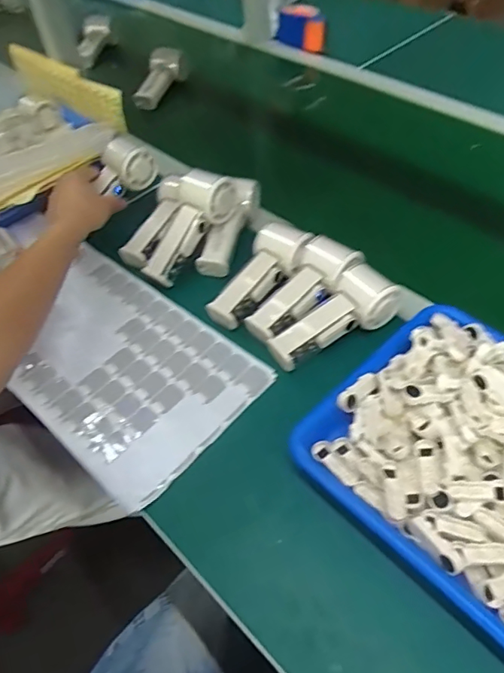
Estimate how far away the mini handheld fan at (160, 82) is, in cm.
100.3
